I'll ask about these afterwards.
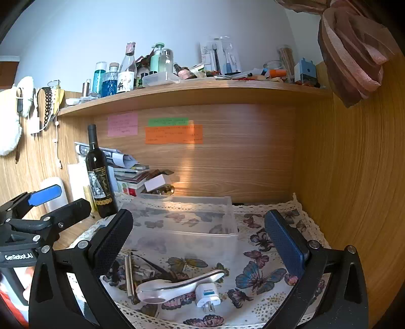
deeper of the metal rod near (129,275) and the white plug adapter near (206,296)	The metal rod
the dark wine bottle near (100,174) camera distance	38.4 centimeters
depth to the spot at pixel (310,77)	25.9 centimeters
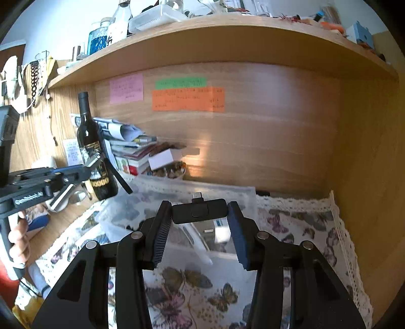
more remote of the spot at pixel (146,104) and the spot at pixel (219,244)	The spot at pixel (146,104)
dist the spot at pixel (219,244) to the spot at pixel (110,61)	39.8 centimeters
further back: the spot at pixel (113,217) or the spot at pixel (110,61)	The spot at pixel (113,217)
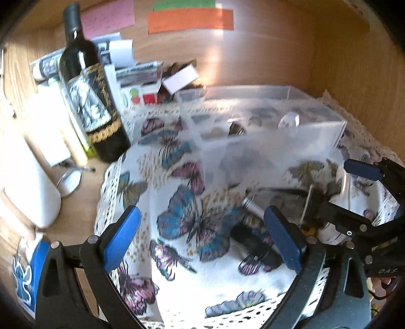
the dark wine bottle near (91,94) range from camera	15.5 centimeters
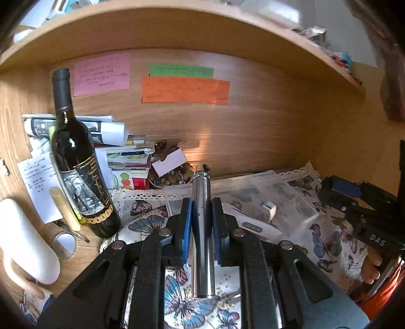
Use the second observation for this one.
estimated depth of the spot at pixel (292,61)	21.1 centimeters
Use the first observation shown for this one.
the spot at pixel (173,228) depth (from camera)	38.0 centimeters
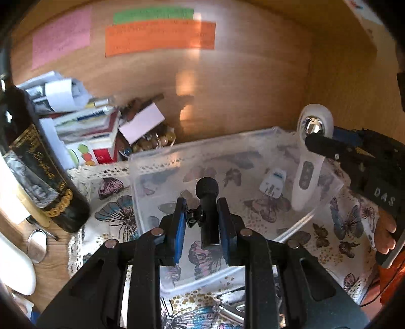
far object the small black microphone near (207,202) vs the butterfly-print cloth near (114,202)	The butterfly-print cloth
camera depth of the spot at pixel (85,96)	19.1 centimeters
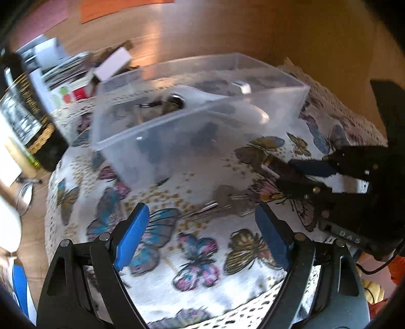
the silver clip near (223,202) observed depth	13.8 centimeters
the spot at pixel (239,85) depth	20.6 centimeters
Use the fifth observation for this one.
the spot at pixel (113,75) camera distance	21.2 centimeters
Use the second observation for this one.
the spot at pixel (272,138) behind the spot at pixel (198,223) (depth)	5.0 centimeters
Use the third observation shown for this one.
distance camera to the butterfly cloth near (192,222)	15.2 centimeters
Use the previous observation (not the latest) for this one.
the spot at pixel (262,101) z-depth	35.7 centimeters
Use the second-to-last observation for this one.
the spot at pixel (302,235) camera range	17.1 centimeters
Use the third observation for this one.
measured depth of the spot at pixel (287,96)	28.8 centimeters
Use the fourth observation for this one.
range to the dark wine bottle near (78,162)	15.5 centimeters
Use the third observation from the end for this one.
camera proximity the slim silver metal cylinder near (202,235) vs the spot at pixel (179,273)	The slim silver metal cylinder near (202,235)
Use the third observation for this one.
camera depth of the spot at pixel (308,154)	20.5 centimeters
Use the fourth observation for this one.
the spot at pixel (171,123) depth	35.3 centimeters
